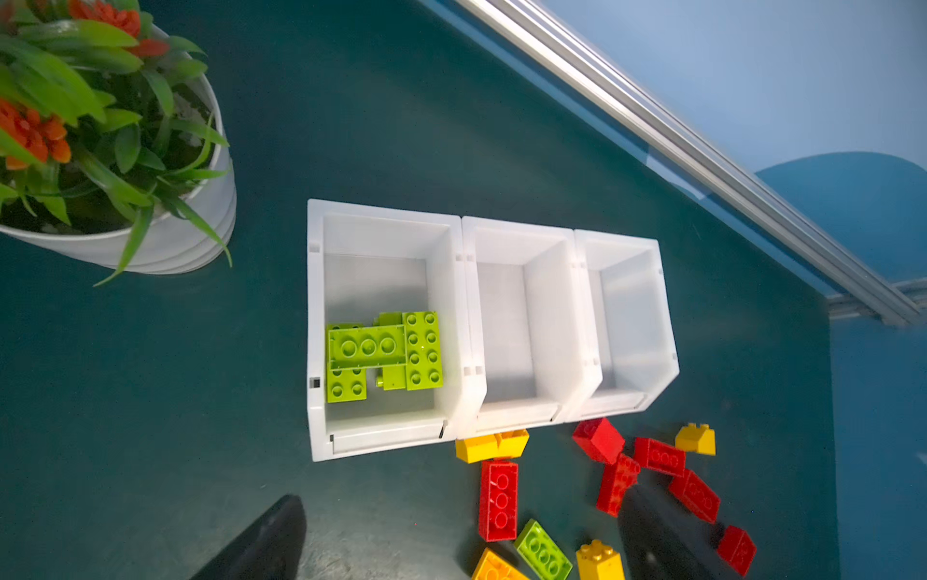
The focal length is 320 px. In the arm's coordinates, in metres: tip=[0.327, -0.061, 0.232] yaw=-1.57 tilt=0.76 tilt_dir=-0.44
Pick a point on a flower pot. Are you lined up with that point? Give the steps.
Flower pot: at (191, 240)
Spot straight below the gripper: (368, 435)
Gap right in the image ≈ -0.118 m
Gap up in the image ≈ 0.118 m
Image right, in the arm's axes = (cos(yaw), sin(yaw)) = (cos(-1.57), sin(-1.57)) = (0.001, -1.000)
Image up, in the arm's axes = (-sin(yaw), cos(yaw)) = (1.000, 0.001)
Move = gap right × image right + gap up × image up = -0.118 × (0.001, -1.000) + 0.118 × (1.000, 0.001) = (0.118, 0.118) m
New position = tip + move = (0.327, -0.061) + (0.118, 0.118) = (0.445, 0.057) m
Distance to move = √(0.118² + 0.118²) = 0.167 m
Lined up (within 0.02 m)? 0.167 ≥ 0.02, so no
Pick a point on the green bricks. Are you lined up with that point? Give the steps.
Green bricks: at (384, 352)
Spot straight below the gripper: (368, 435)
Gap right in the image ≈ 0.010 m
Gap up in the image ≈ 0.061 m
Image right, in the arm's axes = (cos(yaw), sin(yaw)) = (cos(-1.57), sin(-1.57)) = (0.001, -1.000)
Image up, in the arm's axes = (-sin(yaw), cos(yaw)) = (1.000, 0.001)
Move = gap right × image right + gap up × image up = 0.010 × (0.001, -1.000) + 0.061 × (1.000, 0.001) = (0.061, -0.010) m
New position = tip + move = (0.327, -0.061) + (0.061, -0.010) = (0.388, -0.071) m
Distance to move = √(0.061² + (-0.010)²) = 0.062 m
Lined up (within 0.02 m)? 0.062 ≥ 0.02, so no
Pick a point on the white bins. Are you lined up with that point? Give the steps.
White bins: at (461, 236)
Spot straight below the gripper: (368, 435)
Gap right in the image ≈ 0.065 m
Gap up in the image ≈ 0.150 m
Image right, in the arm's axes = (cos(yaw), sin(yaw)) = (cos(-1.57), sin(-1.57)) = (0.001, -1.000)
Image up, in the arm's axes = (-sin(yaw), cos(yaw)) = (1.000, 0.001)
Move = gap right × image right + gap up × image up = 0.065 × (0.001, -1.000) + 0.150 × (1.000, 0.001) = (0.150, -0.065) m
New position = tip + move = (0.327, -0.061) + (0.150, -0.065) = (0.477, -0.126) m
Distance to move = √(0.150² + (-0.065)²) = 0.163 m
Lined up (within 0.02 m)? 0.163 ≥ 0.02, so no
